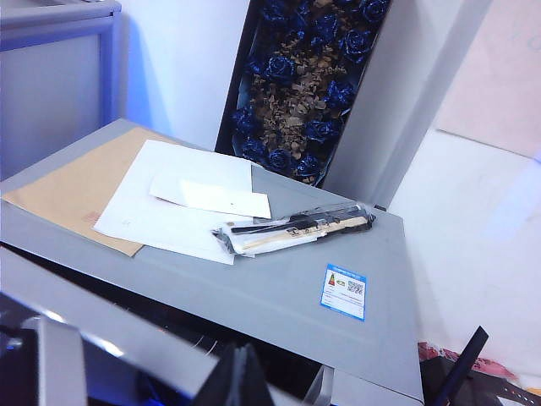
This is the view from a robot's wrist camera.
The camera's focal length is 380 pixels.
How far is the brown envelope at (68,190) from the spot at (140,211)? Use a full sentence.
distance from the brown envelope at (68,190) to the spot at (140,211) is roughly 7.9 cm
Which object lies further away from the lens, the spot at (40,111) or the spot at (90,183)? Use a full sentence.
Comparing the spot at (90,183) and the spot at (40,111), the more distant object is the spot at (40,111).
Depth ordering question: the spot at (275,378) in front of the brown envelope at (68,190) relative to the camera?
yes
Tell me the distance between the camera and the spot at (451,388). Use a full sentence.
From the lens, the spot at (451,388) is about 47.0 cm away.
